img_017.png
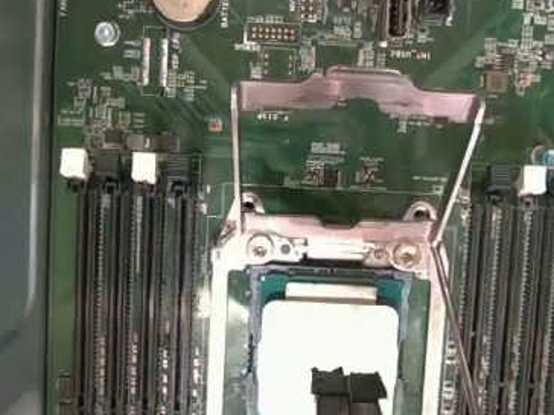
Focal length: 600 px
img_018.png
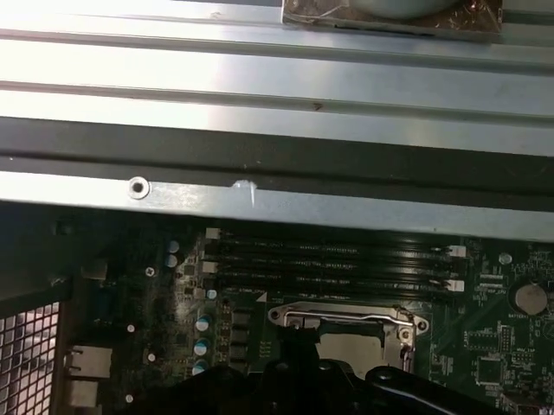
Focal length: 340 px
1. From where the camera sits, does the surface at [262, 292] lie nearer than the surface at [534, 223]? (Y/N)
N
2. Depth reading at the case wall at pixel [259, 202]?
75 millimeters
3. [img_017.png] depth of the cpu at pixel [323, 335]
193 millimeters
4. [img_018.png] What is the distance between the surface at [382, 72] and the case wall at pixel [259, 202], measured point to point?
226 millimeters
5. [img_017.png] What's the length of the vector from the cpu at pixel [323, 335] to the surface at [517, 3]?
123 millimeters
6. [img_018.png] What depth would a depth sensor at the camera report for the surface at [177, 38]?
255 millimeters
